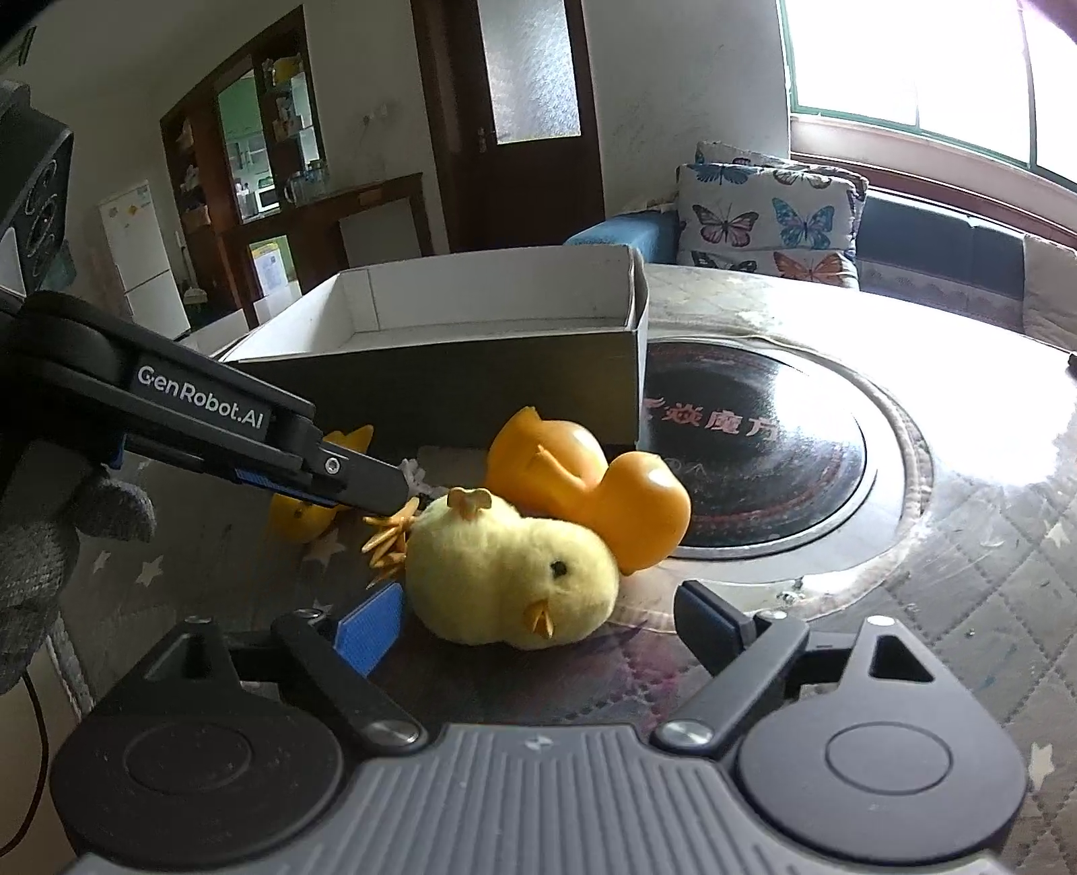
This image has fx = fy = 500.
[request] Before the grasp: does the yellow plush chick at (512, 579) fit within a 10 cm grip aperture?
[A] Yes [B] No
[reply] A
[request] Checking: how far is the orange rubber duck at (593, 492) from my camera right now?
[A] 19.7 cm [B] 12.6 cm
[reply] A
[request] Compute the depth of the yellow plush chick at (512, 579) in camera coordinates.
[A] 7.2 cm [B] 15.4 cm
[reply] B
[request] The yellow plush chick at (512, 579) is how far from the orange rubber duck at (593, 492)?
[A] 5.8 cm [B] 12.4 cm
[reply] A
